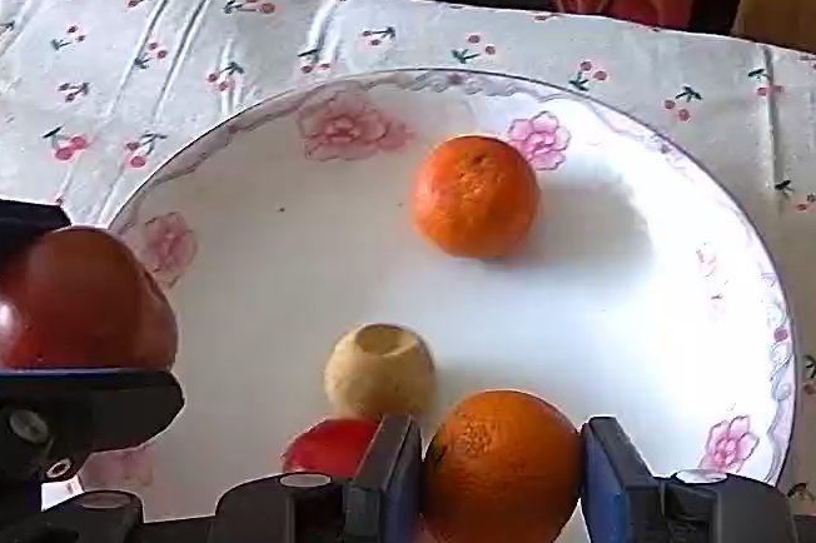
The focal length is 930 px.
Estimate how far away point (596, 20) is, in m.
0.322
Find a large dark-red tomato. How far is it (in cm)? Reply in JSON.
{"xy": [78, 300], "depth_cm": 16.2}
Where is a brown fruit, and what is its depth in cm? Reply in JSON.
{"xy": [502, 464], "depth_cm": 13.0}
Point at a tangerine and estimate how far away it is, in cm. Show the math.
Location: (474, 198)
Endpoints: (412, 186), (536, 207)
Apparent size = sqrt((536 - 412)^2 + (207 - 186)^2) = 126 px
Real size: about 3.4 cm
Distance from the camera = focal length * real size / apparent size = 930 * 3.4 / 126 = 25.1 cm
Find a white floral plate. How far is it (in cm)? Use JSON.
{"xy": [641, 300], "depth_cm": 24.8}
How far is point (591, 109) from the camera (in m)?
0.266
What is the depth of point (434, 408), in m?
0.230
